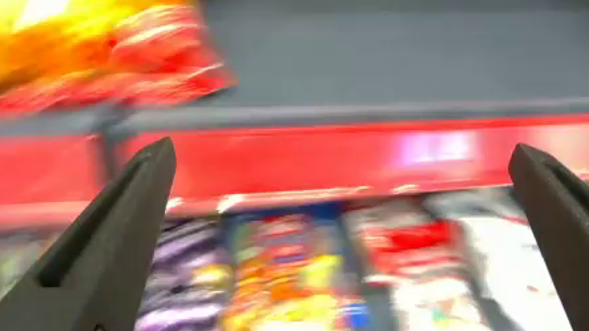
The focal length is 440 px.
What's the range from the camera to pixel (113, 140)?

Roughly 18.7 centimetres.

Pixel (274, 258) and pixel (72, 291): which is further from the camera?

That would be pixel (274, 258).

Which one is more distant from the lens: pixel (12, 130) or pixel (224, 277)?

Pixel (224, 277), by depth.

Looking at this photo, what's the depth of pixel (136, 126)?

18.8 centimetres.

